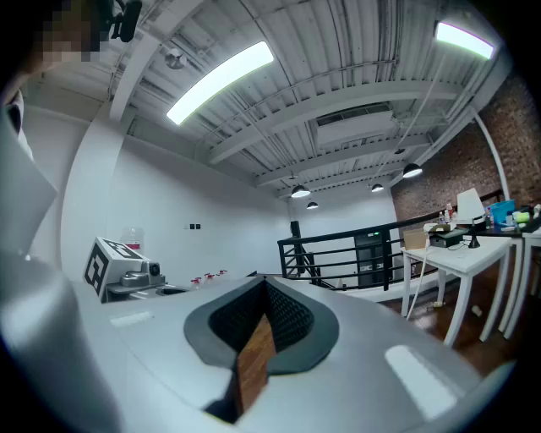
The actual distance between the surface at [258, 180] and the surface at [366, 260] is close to 141.6 inches.
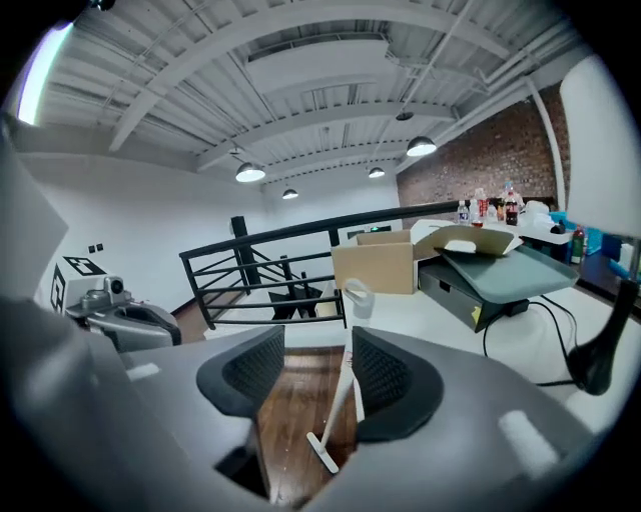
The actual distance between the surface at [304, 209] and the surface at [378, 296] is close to 236.8 inches.
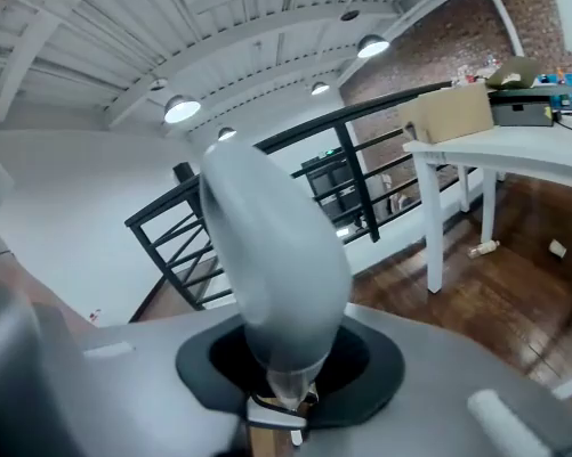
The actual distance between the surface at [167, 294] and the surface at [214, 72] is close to 156.6 inches.
